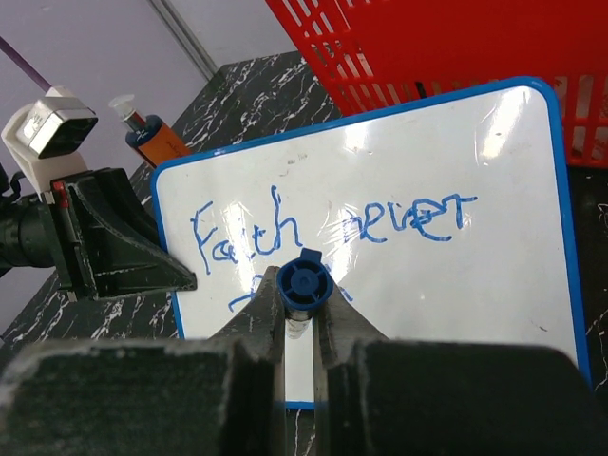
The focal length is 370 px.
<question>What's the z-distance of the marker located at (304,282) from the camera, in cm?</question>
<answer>The depth is 9.6 centimeters.</answer>
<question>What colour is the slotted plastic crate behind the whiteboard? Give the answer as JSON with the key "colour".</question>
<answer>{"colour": "red"}</answer>
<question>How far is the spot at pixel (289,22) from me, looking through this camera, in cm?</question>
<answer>33.4 centimeters.</answer>
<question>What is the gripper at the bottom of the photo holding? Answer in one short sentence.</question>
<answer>It is holding a marker with a blue end.</answer>
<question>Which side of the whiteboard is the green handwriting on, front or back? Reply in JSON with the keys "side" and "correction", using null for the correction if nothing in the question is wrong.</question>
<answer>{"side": "front", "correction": "The handwriting is blue, not green."}</answer>
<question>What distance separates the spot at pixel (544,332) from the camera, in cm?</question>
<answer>22.5 centimeters, roughly.</answer>
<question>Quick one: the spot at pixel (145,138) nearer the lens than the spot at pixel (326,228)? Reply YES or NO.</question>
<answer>NO</answer>
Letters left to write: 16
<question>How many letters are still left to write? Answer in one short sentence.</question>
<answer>There are 16 letters left to write.</answer>
